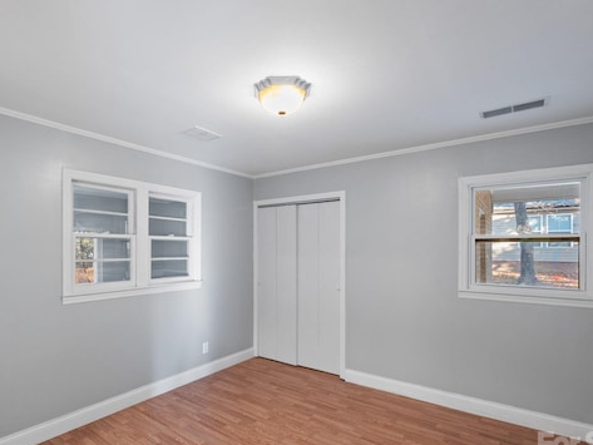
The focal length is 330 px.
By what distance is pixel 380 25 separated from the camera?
167cm

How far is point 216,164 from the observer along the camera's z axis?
13.7 ft

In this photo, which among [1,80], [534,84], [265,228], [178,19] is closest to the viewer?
[178,19]

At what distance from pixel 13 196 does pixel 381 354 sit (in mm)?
3811

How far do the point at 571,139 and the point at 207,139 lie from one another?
10.3 feet

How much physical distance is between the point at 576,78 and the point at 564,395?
2.46m

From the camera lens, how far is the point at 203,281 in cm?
402

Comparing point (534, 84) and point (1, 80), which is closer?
point (1, 80)

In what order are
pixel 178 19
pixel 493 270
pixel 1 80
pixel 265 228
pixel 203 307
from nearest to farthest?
pixel 178 19
pixel 1 80
pixel 493 270
pixel 203 307
pixel 265 228

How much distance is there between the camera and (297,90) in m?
2.15

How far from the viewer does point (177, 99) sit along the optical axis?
92.7 inches

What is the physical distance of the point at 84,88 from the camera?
2.13 meters

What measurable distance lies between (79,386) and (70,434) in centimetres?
37

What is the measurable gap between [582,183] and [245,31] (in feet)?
9.96

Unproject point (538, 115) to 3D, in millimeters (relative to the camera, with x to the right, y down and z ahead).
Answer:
(1893, -835, 2889)

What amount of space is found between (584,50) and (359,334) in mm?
3054

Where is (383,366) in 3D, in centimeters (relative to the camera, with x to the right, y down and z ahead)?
(94, 161, 375)

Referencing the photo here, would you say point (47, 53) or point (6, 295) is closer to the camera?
point (47, 53)

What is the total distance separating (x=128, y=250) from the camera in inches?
131

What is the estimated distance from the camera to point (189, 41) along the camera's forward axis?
5.61 ft

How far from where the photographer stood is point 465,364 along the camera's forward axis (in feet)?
10.9

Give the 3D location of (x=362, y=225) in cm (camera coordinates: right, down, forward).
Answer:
(75, 4, 398)

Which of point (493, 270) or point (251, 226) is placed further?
point (251, 226)
